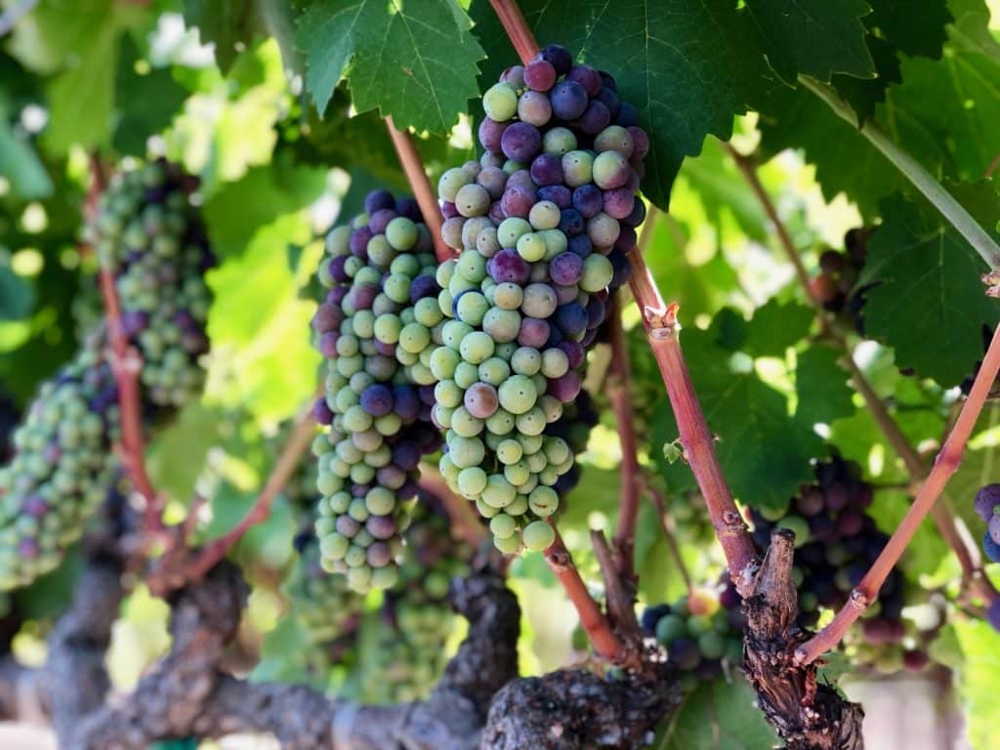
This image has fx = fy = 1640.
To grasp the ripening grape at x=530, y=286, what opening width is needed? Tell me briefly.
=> Looks like 2.7 inches.
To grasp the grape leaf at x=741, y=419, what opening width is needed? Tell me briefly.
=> Looks like 3.8 inches.
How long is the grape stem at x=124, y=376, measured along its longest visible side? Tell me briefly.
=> Estimated 9.4 inches.
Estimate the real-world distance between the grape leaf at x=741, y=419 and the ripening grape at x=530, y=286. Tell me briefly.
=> Best guess: 9.2 inches.
